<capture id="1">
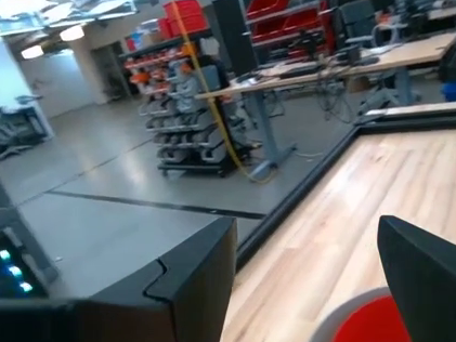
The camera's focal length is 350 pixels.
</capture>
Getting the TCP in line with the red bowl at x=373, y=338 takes 2 inches to the right and 6 inches down.
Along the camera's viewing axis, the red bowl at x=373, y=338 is 11 inches out.
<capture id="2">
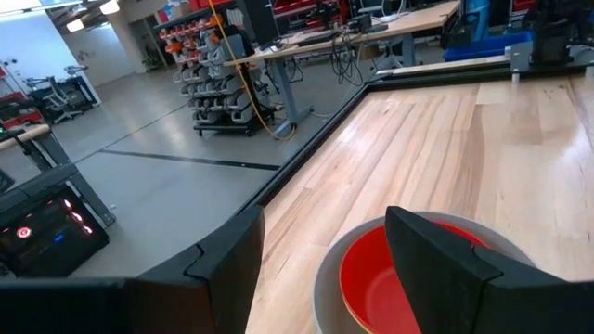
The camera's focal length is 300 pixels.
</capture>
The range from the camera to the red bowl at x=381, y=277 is 10 inches.
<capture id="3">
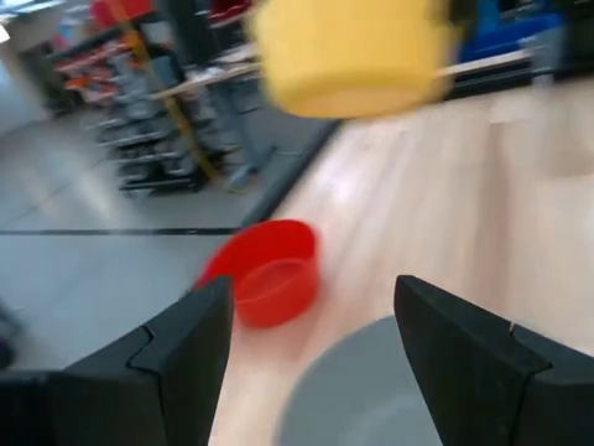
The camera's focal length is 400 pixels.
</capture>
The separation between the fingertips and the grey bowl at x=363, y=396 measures 6 inches.
